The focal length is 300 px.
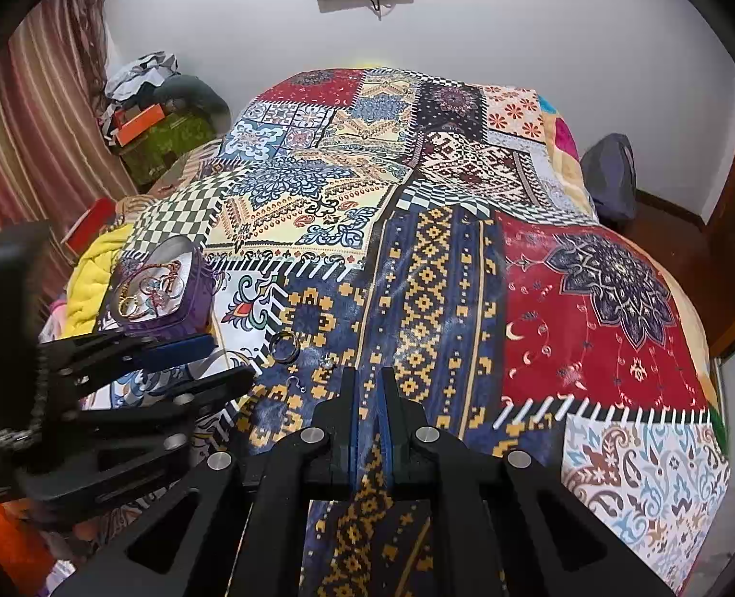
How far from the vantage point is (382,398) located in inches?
3.87

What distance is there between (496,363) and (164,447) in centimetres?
16.1

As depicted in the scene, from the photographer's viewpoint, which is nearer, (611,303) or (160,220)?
(611,303)

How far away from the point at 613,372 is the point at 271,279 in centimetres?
22.9

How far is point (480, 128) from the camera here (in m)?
0.48

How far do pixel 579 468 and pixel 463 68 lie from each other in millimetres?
1445

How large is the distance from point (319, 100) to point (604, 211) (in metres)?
1.18

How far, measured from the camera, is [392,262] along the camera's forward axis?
7.89 inches

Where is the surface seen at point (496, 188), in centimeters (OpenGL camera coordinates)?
(19.0, 16.3, -38.8)

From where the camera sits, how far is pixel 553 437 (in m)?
0.10

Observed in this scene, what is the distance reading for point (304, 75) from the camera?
592 millimetres

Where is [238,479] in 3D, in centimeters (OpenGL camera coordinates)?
(-3.4, -4.7, -6.2)

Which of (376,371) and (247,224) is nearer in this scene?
(376,371)

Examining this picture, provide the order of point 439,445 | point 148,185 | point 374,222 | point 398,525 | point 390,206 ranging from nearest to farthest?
point 439,445 → point 398,525 → point 374,222 → point 390,206 → point 148,185

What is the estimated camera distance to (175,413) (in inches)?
3.94

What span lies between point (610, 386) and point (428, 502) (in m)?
0.10

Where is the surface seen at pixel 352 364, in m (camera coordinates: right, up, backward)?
(-0.009, -0.042, -0.184)

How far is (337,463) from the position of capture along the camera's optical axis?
71mm

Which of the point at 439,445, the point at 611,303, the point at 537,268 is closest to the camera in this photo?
the point at 439,445

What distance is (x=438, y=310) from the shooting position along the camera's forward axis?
184 mm

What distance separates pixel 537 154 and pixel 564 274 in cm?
44.5

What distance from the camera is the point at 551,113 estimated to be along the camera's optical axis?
47.0 cm

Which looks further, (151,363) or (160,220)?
(160,220)
